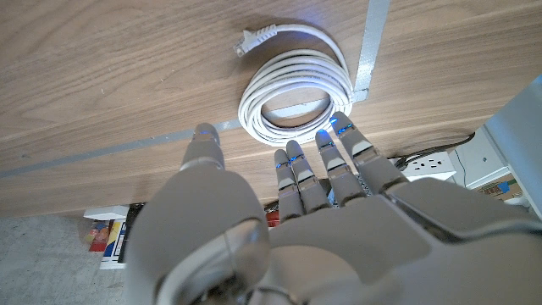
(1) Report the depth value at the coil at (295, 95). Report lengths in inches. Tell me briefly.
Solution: About 9.9 inches from the camera.
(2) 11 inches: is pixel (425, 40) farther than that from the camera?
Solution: Nope
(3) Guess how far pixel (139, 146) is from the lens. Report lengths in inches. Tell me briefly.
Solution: The camera is 13.5 inches from pixel (139, 146).
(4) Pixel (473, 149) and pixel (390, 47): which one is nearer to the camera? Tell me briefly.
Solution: Pretty sure it's pixel (390, 47).
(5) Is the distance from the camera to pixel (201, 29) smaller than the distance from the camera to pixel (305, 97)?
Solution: Yep
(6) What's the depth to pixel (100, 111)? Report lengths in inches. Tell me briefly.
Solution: I'd estimate 10.4 inches.
